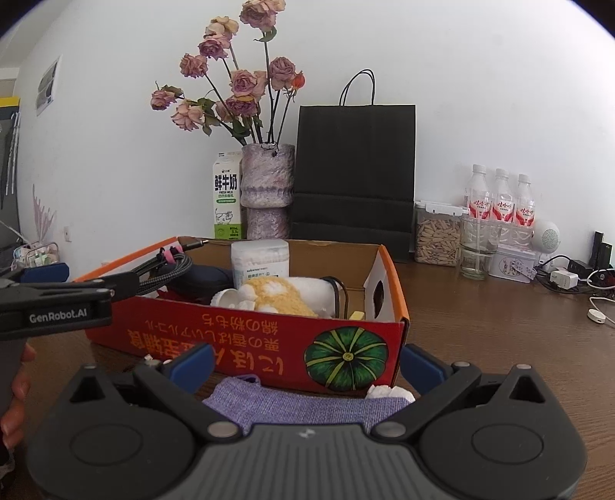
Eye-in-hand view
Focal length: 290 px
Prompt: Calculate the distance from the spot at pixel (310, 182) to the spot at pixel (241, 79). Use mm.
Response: 268 mm

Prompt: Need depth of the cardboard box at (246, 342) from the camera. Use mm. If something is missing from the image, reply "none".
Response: 207 mm

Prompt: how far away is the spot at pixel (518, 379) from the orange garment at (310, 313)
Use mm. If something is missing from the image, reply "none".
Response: none

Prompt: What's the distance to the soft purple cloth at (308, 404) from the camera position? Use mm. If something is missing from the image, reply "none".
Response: 193 mm

